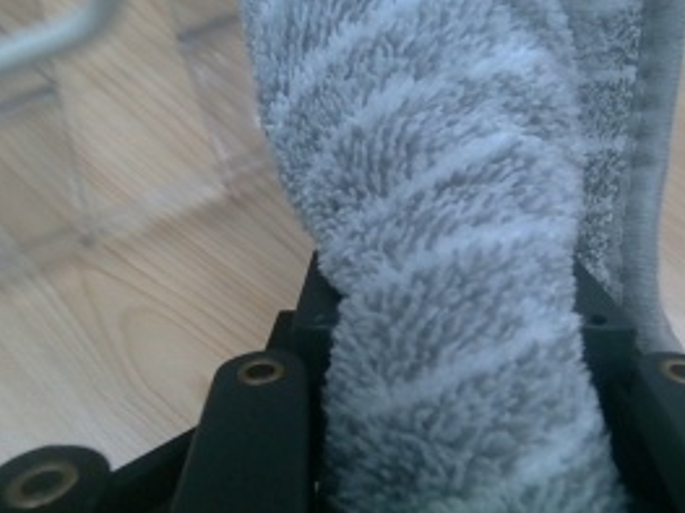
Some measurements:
(1) Where along the depth axis is pixel x=457, y=186, counting from the camera? Report lengths in cm. Digits only.
Solution: 7.2
(2) Give the depth of pixel x=433, y=462 relative to the camera. Report lengths in cm. Digits only.
Solution: 6.4
(3) When you look at this picture and think about how far things are from the camera, which would you say is nearer, pixel x=649, y=423 or pixel x=196, y=259?
Solution: pixel x=649, y=423
(4) Range to pixel x=420, y=355? Report lengths in cm. Digits only.
Solution: 6.8
(5) what depth is pixel x=82, y=397 at
Report lengths in cm. Digits only.
Solution: 20.6
